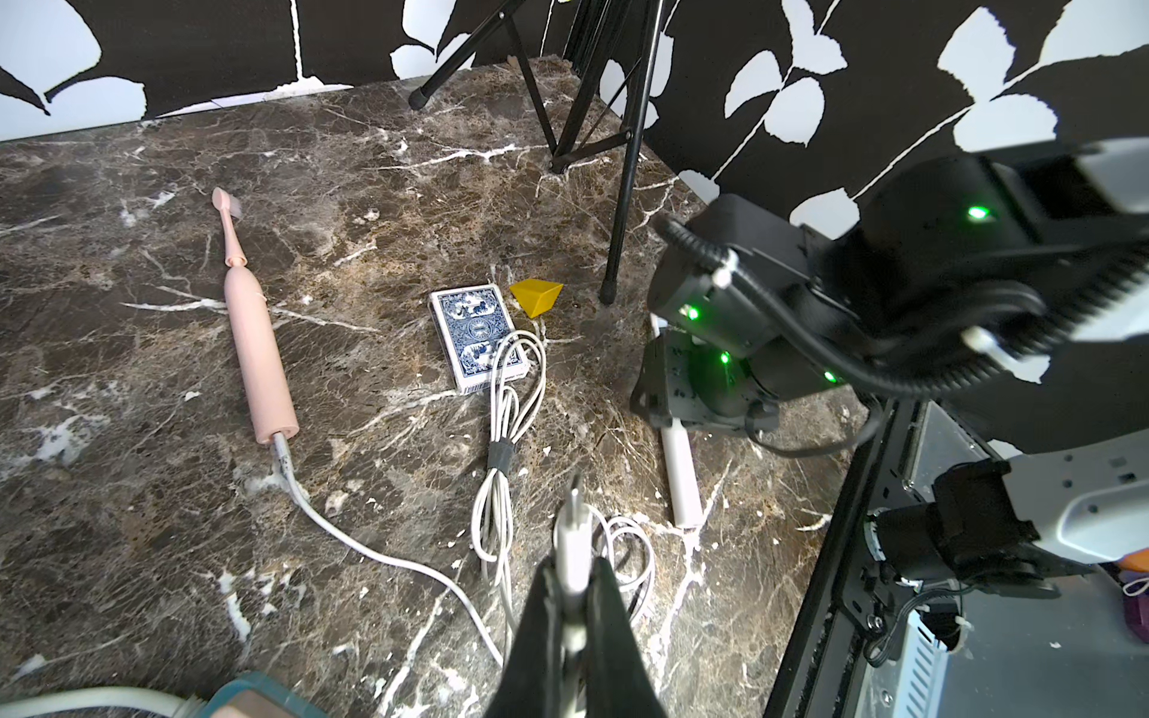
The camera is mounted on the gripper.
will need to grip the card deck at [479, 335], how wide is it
6.4 centimetres
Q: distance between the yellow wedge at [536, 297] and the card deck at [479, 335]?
7.0 centimetres
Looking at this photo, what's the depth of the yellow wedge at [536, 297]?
39.6 centimetres
